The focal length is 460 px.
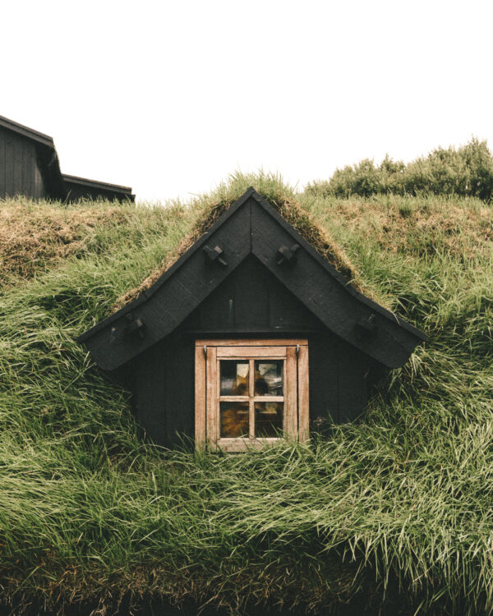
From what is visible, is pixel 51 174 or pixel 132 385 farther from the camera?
pixel 51 174

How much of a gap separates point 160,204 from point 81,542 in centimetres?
586

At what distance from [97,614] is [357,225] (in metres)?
6.19

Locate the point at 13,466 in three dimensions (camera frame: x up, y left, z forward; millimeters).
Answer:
(-1162, 1702, 3342)

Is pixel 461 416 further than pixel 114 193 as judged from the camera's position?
No

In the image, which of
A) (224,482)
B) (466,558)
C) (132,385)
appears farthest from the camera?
(132,385)

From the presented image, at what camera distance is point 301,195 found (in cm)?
624

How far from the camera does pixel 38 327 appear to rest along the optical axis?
4648 mm

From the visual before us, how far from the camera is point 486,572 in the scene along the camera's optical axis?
275 centimetres

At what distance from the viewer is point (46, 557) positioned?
2.99 metres

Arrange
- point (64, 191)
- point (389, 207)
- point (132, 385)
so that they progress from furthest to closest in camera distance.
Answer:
1. point (64, 191)
2. point (389, 207)
3. point (132, 385)

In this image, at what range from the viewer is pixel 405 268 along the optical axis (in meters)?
5.50

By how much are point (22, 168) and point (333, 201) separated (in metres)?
7.94

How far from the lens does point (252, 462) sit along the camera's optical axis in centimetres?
350

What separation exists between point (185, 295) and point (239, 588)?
200cm

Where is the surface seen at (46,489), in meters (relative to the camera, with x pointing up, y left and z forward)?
(-1.29, 1.42, 3.25)

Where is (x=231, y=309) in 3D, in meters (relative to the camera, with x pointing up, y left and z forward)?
(-0.01, 0.12, 3.64)

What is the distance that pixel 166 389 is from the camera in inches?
146

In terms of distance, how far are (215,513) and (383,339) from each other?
172cm

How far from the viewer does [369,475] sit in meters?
3.40

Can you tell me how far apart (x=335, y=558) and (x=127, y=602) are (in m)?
1.40

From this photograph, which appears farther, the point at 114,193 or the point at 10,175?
the point at 114,193

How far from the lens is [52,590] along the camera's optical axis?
294 cm
